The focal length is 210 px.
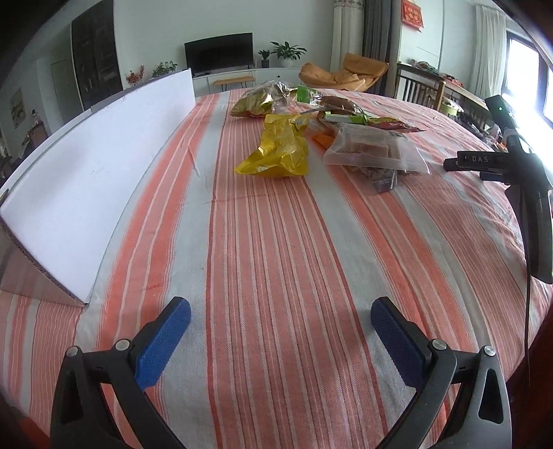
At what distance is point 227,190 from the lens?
0.184m

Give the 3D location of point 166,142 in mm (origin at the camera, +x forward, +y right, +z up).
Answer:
(270, -174, 148)

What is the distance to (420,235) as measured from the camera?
0.149m

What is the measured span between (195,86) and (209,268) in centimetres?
285.7

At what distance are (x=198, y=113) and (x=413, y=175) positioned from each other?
0.401 m

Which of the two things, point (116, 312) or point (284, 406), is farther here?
point (116, 312)

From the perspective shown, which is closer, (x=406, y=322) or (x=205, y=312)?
(x=406, y=322)

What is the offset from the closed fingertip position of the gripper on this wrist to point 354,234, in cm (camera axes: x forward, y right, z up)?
(2.0, 5.5, 3.8)

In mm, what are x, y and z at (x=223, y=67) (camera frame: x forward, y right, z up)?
(2021, -727, 2202)

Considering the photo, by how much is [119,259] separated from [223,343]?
4.33 inches

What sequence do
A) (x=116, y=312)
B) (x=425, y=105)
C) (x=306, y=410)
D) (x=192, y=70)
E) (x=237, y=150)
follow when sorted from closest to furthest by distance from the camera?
(x=306, y=410) → (x=116, y=312) → (x=237, y=150) → (x=425, y=105) → (x=192, y=70)

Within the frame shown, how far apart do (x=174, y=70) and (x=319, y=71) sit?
186.5 centimetres

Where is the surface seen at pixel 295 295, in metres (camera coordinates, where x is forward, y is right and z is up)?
(0.121, 0.009, -0.033)

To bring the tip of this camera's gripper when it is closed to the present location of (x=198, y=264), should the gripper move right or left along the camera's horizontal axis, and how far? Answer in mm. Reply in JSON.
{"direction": "left", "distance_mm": 54}

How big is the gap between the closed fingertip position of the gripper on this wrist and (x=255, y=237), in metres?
0.043

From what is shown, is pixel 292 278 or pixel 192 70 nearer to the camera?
pixel 292 278

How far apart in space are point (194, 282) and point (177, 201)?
8.8cm

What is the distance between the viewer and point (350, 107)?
27.8 centimetres

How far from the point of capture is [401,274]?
0.416ft

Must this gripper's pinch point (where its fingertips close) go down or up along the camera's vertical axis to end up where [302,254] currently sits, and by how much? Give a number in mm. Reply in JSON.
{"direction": "up", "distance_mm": 24}

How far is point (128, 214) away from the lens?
0.167 m

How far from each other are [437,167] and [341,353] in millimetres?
282

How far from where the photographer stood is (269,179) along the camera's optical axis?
0.635 ft

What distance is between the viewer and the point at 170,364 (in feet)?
0.299

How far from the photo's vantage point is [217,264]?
13.4cm

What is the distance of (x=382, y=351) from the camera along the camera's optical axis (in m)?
0.096

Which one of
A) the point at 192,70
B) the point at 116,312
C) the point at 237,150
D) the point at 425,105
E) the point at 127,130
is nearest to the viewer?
the point at 116,312
